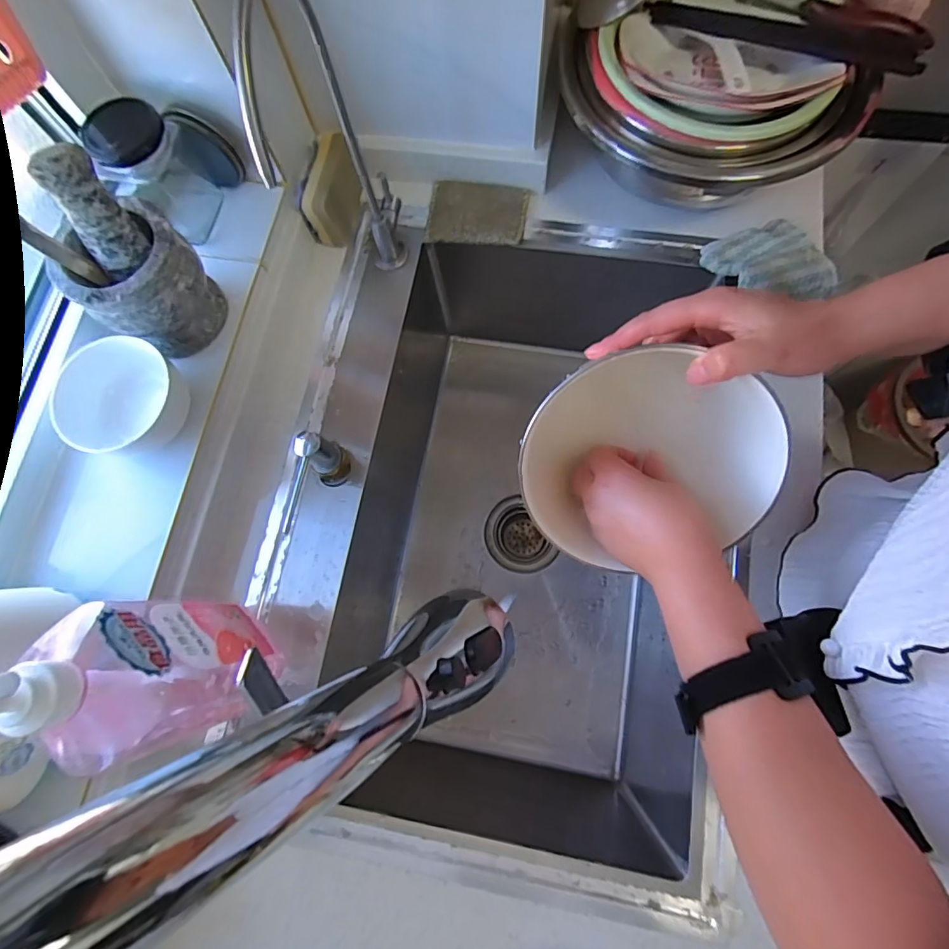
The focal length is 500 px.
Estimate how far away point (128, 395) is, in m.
0.431
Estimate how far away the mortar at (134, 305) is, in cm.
45.7
